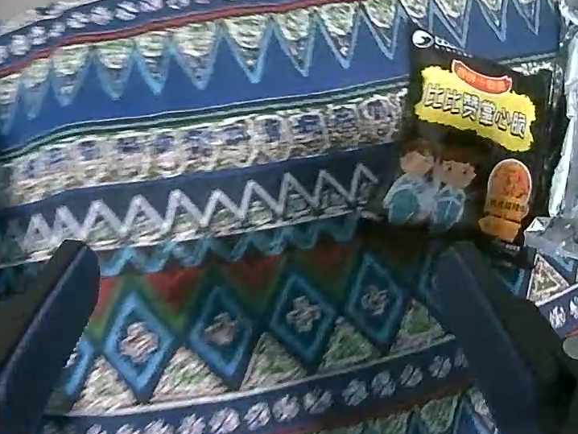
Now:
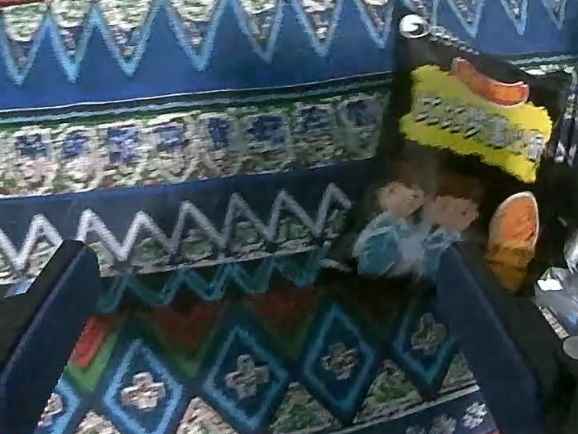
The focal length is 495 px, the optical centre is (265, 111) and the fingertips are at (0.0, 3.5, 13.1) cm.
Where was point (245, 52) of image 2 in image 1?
[287, 69]
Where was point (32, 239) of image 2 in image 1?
[133, 214]
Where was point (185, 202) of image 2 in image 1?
[250, 181]
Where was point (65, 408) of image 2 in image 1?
[160, 345]
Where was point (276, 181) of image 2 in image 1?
[317, 163]
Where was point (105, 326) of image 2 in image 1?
[191, 277]
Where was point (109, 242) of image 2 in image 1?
[194, 213]
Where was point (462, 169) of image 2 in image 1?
[461, 141]
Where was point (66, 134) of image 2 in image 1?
[156, 135]
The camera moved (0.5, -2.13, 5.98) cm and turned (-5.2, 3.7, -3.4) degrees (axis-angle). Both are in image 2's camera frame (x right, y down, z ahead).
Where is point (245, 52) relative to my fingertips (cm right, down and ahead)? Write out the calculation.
In image 1: (287, 69)
Lens distortion: small
Without the rotation = (287, 69) rotated by (5.2, -3.7, 3.4) degrees = (259, 24)
Parallax in y = 24 - 52 = -28 px
Pixels from centre = 24 - 111 = -87 px
Depth = (focal length · move down - pixels from centre · move ahead) / parallax = (495 · (-2.13) - (-87) · 5.98) / (-28) = (-1054.35 - (-520.26)) / (-28) = -534.09 / (-28) = 19.1 cm
Right of the camera = (x - centre x) · depth / focal length = (245 - 265) · 19.1 / 495 = -0.8 cm
Down from the camera = (y - centre y) · depth / focal length = (52 - 111) · 19.1 / 495 = -2.3 cm
Offset = (right, down, depth) - fingertips = (-0.8, -2.3, 19.1) - (0.0, 3.5, 13.1) = (-0.8, -5.8, 6.0) cm
If I closed now, would that point be between the fingertips? no
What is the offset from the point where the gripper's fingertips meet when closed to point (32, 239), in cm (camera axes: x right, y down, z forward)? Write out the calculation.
In image 1: (133, 214)
Lens distortion: too large to triangulate
Depth by eye ≈ 15.4 cm
Right of the camera ≈ -8.1 cm
Down from the camera ≈ 4.4 cm
Offset = (right, down, depth) - fingertips = (-8.1, 4.4, 15.4) - (0.0, 3.5, 13.1) = (-8.1, 0.9, 2.3) cm
If I closed now, would that point be between the fingertips? no
